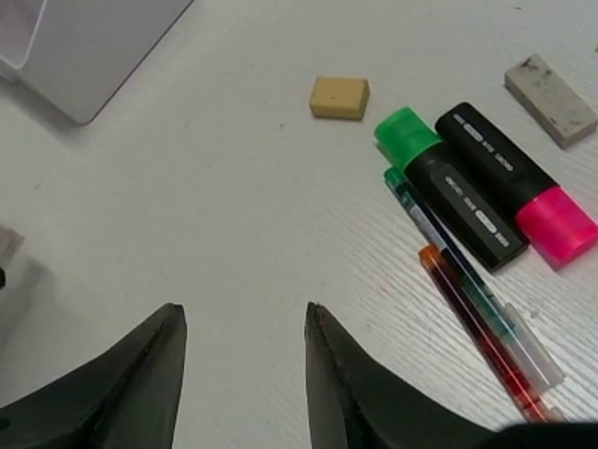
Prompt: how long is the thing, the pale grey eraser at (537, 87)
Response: 0.056 m

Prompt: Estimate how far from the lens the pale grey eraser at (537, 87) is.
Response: 0.322 m

